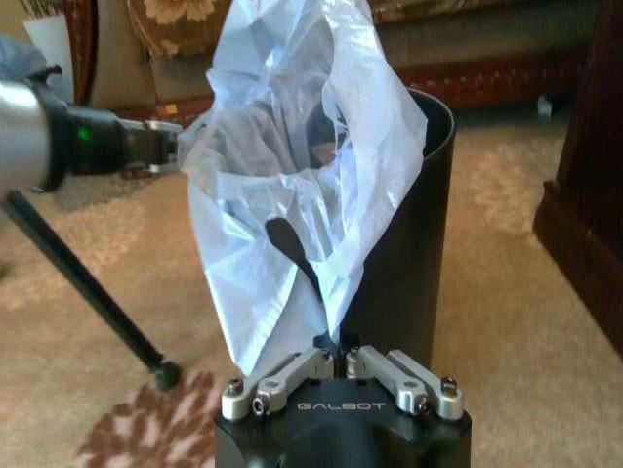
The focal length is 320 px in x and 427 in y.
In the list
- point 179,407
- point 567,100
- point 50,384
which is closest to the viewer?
point 179,407

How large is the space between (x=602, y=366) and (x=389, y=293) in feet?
1.085

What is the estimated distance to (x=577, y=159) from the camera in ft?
1.613

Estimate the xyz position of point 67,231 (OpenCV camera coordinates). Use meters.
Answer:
(-0.623, -0.006, 0.813)

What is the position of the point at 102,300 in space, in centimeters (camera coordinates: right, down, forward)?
(-25.8, 6.1, 39.1)

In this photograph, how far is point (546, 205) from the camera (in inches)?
20.90

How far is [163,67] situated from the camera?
0.838 m

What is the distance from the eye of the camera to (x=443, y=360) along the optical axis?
422 millimetres

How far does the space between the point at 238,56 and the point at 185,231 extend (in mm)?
477

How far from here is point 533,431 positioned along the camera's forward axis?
0.345 metres

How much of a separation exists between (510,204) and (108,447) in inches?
29.18

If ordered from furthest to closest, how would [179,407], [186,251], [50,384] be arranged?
[186,251] > [50,384] > [179,407]

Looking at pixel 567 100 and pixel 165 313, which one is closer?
pixel 165 313

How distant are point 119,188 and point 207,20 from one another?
49.3 centimetres

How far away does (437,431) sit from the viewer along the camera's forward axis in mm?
114

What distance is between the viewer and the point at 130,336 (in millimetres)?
413

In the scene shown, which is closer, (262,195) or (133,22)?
(262,195)

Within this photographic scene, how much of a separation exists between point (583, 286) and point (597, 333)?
0.181 ft

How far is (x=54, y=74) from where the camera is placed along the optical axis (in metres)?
1.145

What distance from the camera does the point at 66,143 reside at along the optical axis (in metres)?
0.269

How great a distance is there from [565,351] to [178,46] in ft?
2.771

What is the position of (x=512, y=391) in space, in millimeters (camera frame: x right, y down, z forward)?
(243, 142, 378)

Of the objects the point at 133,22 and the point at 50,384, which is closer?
the point at 50,384
